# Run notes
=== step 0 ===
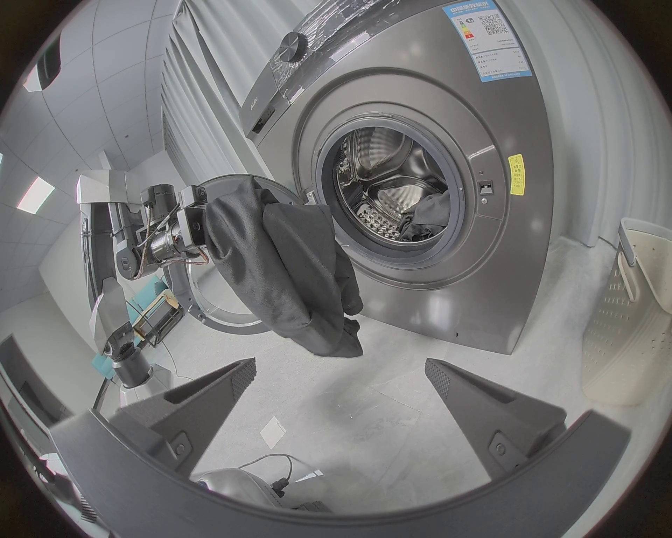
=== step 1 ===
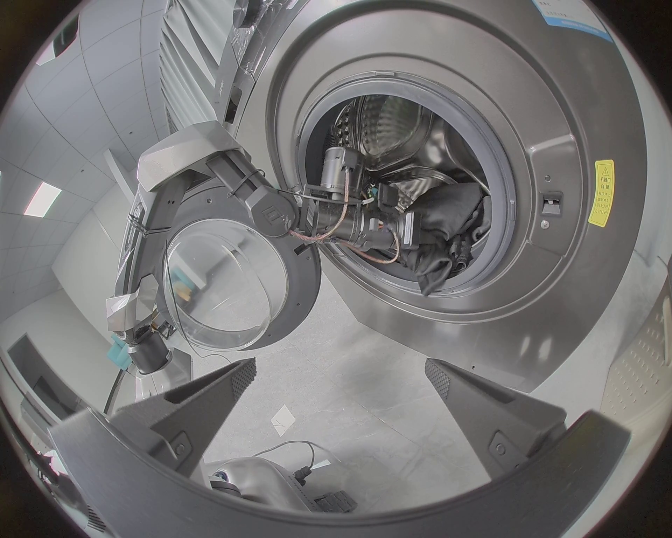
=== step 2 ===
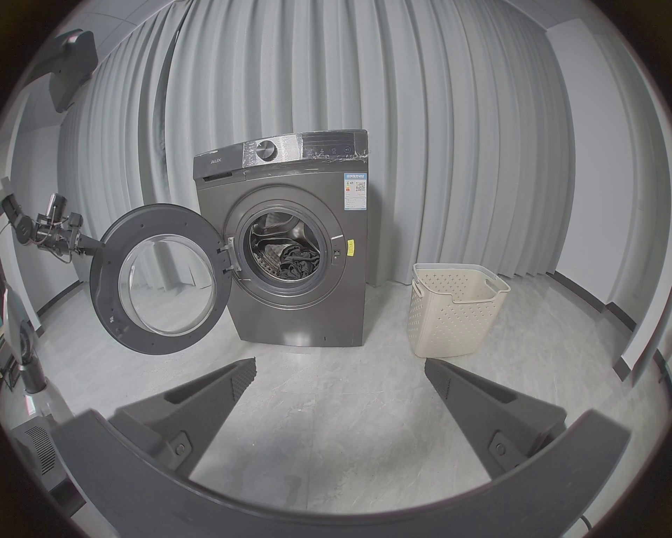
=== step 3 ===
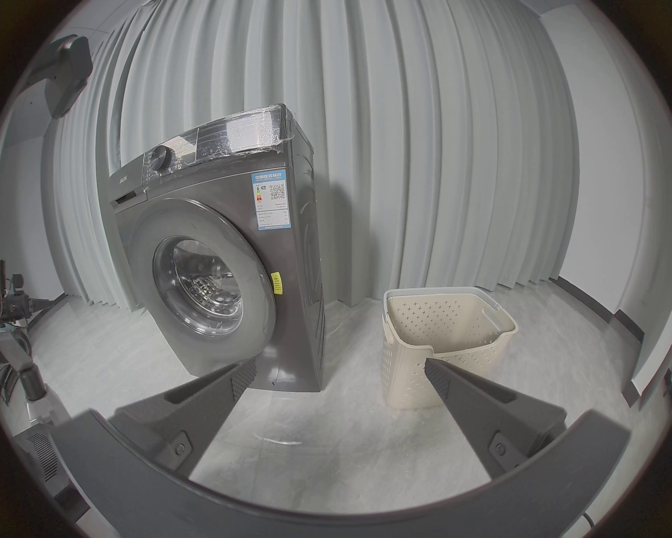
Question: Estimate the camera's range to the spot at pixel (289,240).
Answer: 35.4 centimetres.

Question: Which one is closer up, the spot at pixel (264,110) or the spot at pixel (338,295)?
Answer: The spot at pixel (264,110).

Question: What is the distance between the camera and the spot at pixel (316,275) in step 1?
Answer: 42.5 centimetres.

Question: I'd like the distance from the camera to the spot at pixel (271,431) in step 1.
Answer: 48.8 centimetres.

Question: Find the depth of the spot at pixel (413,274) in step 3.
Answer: 102.3 centimetres.

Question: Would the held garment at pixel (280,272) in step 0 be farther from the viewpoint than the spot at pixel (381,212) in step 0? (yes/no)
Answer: No.

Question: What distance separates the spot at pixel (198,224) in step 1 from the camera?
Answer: 30.9 centimetres.

